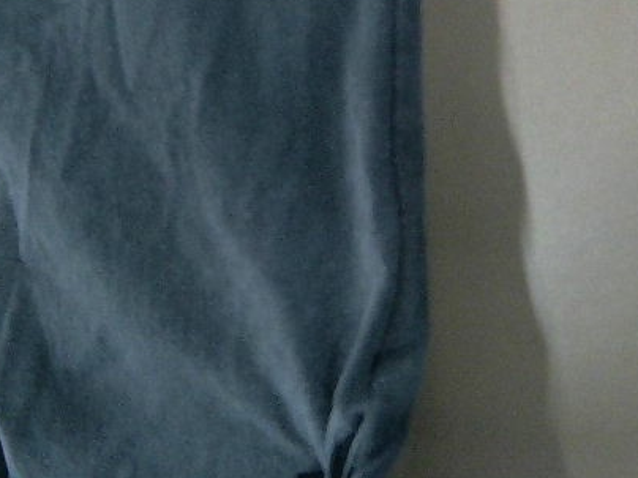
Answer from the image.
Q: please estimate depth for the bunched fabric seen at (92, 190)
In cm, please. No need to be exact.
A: 19cm
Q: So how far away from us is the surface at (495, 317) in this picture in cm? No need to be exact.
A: 15cm
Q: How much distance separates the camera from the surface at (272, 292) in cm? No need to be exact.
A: 16cm
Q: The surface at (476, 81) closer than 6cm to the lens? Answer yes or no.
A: no
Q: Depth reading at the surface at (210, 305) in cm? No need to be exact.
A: 18cm
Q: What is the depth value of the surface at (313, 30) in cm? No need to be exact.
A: 16cm
